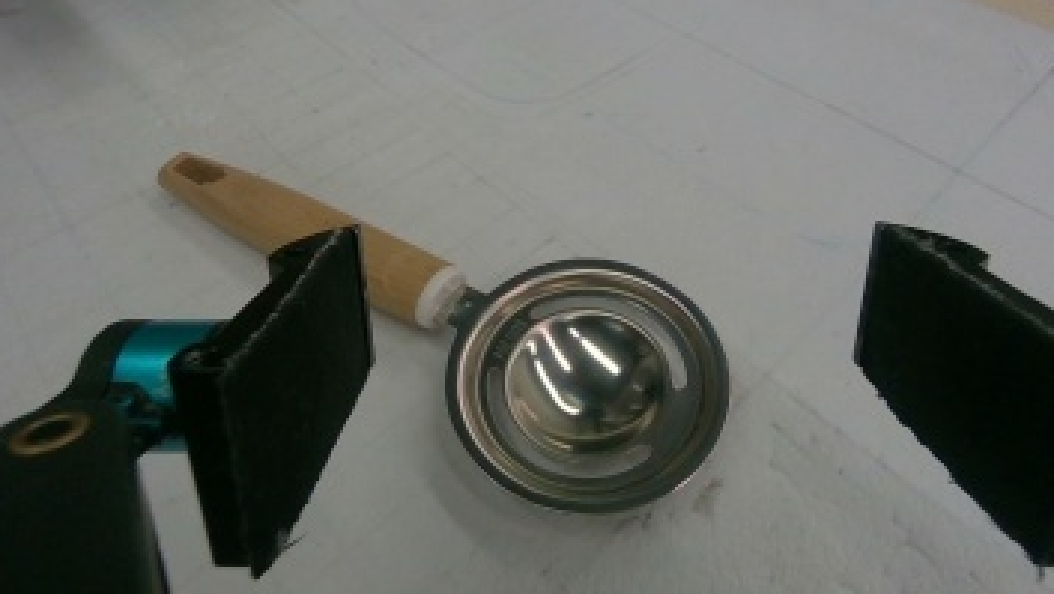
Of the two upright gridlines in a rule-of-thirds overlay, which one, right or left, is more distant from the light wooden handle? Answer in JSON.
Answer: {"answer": "right"}
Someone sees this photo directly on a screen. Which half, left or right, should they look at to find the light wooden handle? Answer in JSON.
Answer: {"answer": "left"}
